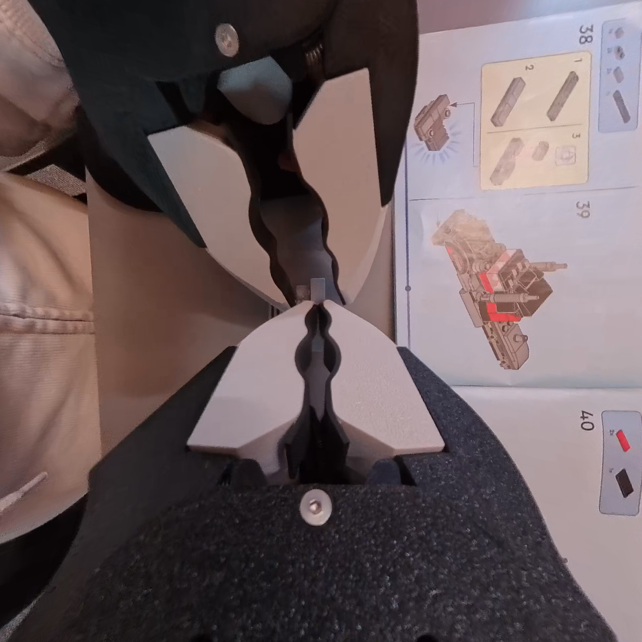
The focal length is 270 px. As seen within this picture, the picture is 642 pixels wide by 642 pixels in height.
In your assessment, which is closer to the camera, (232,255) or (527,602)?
(527,602)

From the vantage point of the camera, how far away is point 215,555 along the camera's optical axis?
0.044 meters

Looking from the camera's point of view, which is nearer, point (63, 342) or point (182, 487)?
point (182, 487)

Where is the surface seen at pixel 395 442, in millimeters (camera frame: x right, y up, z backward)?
(18, -30, -66)

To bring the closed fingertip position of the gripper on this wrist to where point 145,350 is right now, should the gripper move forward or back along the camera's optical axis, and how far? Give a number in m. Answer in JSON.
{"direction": "forward", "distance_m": 0.031}

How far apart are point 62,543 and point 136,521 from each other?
1.431ft

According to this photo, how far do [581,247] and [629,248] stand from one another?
2.3 cm

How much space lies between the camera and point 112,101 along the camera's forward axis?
7.9 centimetres

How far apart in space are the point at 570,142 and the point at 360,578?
0.691ft

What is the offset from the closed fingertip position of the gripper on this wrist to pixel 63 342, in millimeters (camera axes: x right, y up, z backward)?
(-153, -21, -17)

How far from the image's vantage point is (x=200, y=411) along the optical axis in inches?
2.85

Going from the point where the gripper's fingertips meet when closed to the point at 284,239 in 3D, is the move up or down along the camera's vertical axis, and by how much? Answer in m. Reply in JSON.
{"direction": "up", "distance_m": 0.041}

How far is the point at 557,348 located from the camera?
0.145 metres

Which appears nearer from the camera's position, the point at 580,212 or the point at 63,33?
the point at 63,33

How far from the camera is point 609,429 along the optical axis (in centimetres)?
14.2

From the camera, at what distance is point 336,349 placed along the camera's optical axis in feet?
0.313

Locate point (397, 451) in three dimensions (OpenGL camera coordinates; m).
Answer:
(0.018, -0.031, -0.064)

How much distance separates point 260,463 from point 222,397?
2.1cm

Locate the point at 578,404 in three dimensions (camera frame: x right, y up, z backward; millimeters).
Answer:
(138, -44, -144)

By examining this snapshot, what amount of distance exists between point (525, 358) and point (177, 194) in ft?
0.599

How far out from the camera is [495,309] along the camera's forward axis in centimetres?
14.8

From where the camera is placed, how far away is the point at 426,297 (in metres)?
0.153

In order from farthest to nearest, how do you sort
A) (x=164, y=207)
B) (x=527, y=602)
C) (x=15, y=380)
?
(x=15, y=380), (x=164, y=207), (x=527, y=602)

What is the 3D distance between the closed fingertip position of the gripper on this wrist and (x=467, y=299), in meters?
0.084

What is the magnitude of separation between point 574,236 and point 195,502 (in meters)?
0.200

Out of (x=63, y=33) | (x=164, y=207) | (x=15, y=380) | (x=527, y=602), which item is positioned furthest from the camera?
(x=15, y=380)

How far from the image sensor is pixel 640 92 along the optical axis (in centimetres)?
13.9
